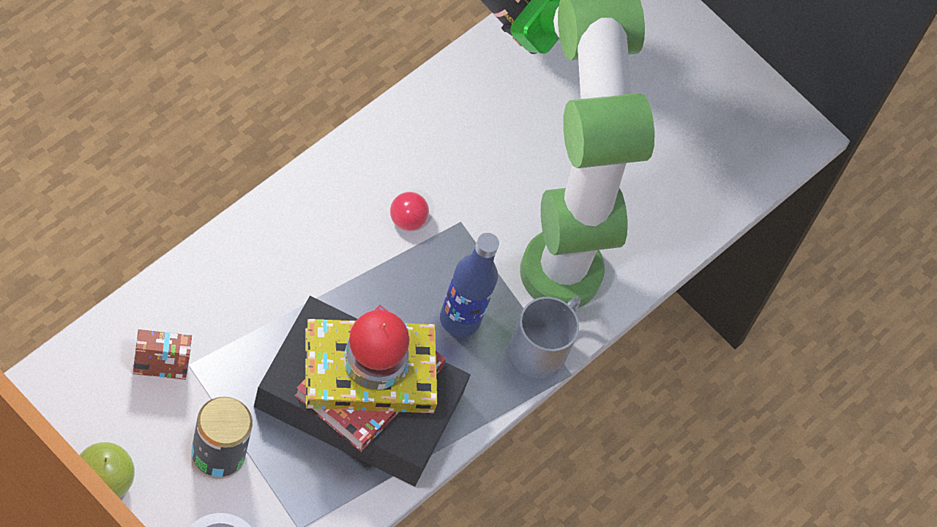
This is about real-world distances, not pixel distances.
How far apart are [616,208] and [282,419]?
0.543m

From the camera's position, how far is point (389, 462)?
141.88 inches

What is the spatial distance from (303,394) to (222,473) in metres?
0.154

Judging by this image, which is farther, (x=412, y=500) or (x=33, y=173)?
(x=33, y=173)

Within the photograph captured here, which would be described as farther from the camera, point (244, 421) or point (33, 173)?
point (33, 173)

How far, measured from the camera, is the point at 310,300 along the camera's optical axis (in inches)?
144.26

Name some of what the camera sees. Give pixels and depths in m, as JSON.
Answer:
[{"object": "bottle", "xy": [471, 288], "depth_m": 3.626}, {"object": "ball", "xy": [409, 211], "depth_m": 3.774}]

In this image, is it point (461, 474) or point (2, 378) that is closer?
point (2, 378)

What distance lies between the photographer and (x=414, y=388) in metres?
3.565

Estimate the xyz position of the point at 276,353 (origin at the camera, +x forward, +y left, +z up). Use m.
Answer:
(3.691, 0.268, -0.126)

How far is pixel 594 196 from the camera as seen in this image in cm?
358.1

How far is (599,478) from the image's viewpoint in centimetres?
448.7

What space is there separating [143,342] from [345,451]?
0.316m

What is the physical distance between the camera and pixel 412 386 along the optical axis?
356.6 cm

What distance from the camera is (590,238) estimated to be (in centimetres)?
364.3

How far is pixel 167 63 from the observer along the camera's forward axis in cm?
472.4

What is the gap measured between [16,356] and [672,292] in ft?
3.914

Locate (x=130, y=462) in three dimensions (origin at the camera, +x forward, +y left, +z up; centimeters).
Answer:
(352.0, 45.0, -26.5)
